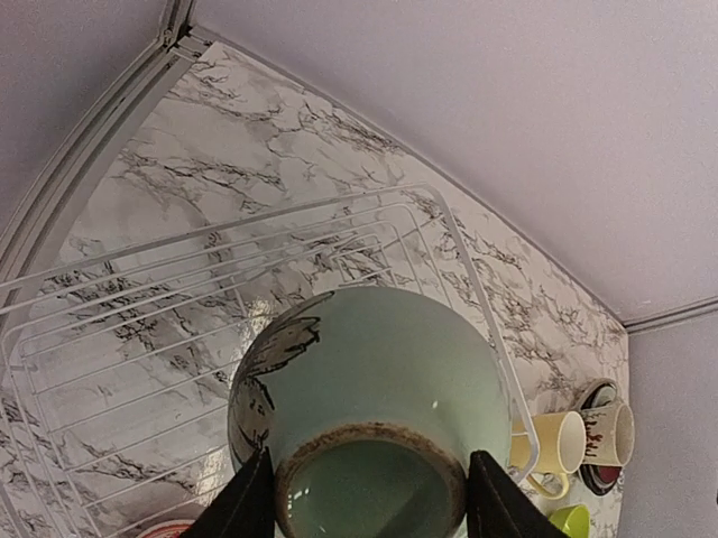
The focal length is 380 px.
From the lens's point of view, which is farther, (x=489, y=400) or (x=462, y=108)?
(x=462, y=108)

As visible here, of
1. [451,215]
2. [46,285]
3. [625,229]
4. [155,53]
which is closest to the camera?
[46,285]

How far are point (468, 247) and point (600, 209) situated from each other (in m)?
0.262

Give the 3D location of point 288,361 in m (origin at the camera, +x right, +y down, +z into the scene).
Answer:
(-0.024, 0.027, 0.115)

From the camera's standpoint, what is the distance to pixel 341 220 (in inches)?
16.87

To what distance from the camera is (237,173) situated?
1.218 ft

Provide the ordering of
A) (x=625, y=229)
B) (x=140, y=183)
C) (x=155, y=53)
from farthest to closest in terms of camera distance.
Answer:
(x=625, y=229), (x=155, y=53), (x=140, y=183)

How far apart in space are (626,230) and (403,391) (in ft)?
2.221

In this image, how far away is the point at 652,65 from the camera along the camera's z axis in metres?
0.315

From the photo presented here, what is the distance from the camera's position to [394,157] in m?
0.508

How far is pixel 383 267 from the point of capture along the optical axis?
1.449 ft

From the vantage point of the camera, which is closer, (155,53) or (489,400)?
(489,400)

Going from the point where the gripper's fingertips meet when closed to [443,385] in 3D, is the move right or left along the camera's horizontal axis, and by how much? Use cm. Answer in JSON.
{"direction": "right", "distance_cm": 2.2}

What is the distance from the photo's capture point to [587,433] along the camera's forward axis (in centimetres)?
43.8

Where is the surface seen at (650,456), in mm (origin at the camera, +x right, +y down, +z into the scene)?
(688, 437, 667)

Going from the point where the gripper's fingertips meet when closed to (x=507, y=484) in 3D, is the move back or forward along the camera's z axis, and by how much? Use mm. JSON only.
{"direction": "back", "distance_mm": 21}

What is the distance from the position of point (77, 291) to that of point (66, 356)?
0.056m

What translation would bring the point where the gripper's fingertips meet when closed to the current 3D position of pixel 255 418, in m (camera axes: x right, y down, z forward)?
(-0.035, -0.009, 0.016)

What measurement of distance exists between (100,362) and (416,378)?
0.278m

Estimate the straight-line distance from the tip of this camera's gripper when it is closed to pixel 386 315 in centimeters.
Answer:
5.2

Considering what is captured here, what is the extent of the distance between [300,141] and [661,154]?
510 mm

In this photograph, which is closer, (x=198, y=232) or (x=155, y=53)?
(x=198, y=232)

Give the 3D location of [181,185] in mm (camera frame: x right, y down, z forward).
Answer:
(-181, -89, 334)

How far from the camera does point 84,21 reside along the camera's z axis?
21.2 centimetres

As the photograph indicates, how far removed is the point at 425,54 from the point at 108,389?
1.594 ft

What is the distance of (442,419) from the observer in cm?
10.1

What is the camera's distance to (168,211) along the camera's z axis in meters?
0.321
